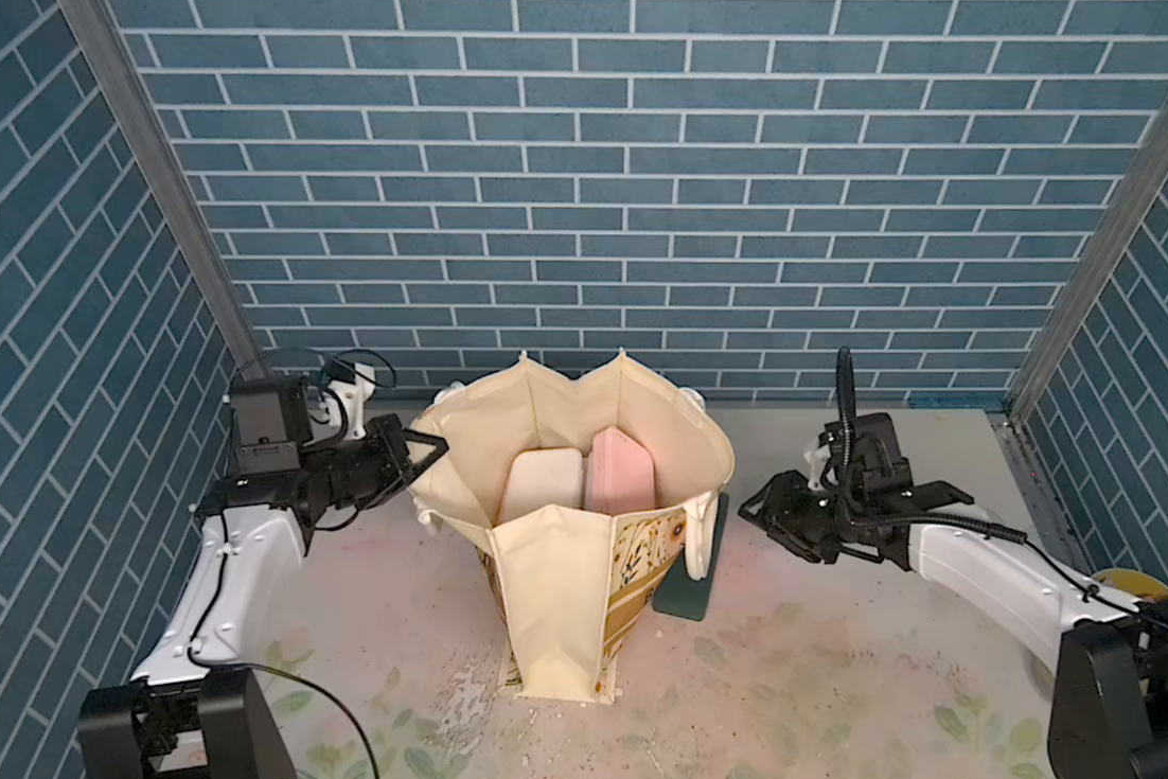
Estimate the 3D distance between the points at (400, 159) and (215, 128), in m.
0.215
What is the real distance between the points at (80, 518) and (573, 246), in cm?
66.1
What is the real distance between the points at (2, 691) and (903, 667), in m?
0.947
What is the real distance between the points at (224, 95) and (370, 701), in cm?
72.3
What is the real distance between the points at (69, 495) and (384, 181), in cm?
50.6
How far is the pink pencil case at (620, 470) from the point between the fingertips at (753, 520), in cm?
16.9
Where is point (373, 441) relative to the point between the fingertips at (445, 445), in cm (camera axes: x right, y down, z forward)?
-4.9, -0.1, -9.2
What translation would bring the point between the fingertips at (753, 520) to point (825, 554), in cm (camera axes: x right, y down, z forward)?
6.5, 3.2, -7.9
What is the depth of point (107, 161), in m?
0.873
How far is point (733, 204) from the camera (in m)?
1.003
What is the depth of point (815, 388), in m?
1.253
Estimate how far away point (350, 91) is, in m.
0.893
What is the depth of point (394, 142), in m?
0.940
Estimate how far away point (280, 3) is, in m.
0.823
